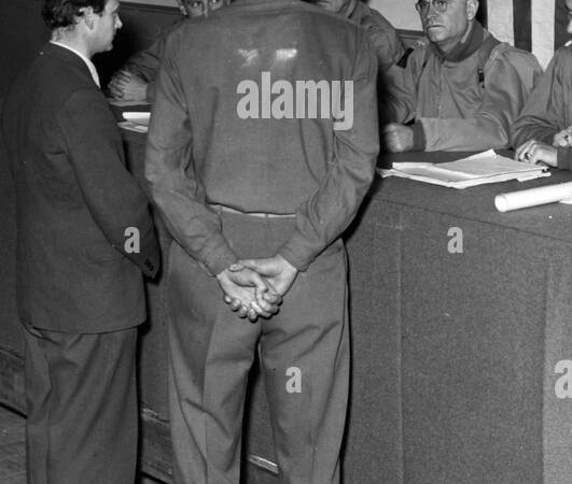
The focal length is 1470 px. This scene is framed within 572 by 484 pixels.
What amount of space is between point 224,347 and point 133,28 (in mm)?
5366

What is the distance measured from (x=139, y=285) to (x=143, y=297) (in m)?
0.06

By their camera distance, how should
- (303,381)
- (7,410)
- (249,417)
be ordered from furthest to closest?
1. (7,410)
2. (249,417)
3. (303,381)

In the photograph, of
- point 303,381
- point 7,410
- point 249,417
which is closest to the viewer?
point 303,381

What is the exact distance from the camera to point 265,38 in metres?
3.61

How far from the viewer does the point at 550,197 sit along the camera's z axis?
3.97m

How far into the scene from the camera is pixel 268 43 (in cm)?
361

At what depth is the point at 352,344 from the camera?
168 inches

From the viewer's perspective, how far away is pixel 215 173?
3.72 meters

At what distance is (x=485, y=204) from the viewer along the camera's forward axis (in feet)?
13.0

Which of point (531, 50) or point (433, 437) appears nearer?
point (433, 437)

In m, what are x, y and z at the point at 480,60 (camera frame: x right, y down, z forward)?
(0.74, -0.69, 5.54)

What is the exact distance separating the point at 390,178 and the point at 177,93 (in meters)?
0.86

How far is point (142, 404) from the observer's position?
5283mm

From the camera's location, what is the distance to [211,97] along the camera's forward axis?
3.67 meters

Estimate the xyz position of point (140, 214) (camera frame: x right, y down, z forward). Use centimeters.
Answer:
(-41, -8, 412)

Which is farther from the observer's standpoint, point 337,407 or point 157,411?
point 157,411

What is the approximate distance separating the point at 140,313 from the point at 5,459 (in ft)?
4.99

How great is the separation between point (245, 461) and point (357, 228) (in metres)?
0.96

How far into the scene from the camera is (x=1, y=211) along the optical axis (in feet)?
18.7

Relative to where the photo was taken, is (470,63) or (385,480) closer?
(385,480)

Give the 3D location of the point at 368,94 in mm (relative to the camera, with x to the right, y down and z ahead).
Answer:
(209, -373, 3682)

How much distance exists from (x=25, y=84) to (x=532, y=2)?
2.96 metres
